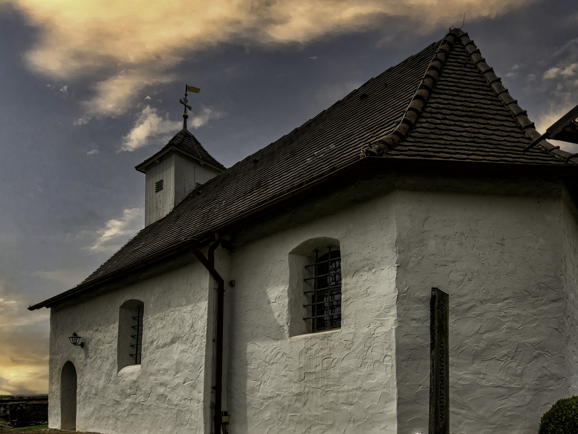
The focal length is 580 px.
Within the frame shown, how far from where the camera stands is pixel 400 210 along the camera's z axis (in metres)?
7.65

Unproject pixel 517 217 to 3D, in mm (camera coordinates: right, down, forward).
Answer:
(3120, -1, 7749)

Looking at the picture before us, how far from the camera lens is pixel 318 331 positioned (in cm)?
867

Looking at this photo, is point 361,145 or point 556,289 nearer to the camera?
point 556,289

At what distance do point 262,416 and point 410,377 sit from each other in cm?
288

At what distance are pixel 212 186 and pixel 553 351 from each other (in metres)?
11.6

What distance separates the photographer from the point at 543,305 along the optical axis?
7431 millimetres

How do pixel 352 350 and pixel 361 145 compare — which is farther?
pixel 361 145

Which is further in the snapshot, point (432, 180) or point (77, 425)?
point (77, 425)

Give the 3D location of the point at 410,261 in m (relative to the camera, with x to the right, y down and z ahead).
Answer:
(1.58, 0.58, 7.50)

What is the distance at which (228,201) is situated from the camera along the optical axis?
43.2 feet

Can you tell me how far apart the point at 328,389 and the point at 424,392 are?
4.89 feet

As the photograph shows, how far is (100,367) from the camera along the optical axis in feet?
45.8

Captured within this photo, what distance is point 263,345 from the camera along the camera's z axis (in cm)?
929

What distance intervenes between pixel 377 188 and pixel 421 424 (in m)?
3.10

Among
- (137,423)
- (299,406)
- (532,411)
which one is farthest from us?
(137,423)

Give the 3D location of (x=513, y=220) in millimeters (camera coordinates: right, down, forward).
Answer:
(3065, 42, 7738)

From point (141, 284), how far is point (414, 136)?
23.5 feet

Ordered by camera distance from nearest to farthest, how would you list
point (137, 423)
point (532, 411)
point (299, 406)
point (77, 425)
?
1. point (532, 411)
2. point (299, 406)
3. point (137, 423)
4. point (77, 425)

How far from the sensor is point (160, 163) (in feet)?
67.8

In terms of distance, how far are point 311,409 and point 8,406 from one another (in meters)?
14.8

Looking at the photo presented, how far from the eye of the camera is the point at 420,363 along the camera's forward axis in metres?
7.18

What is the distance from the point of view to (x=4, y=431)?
4.79m
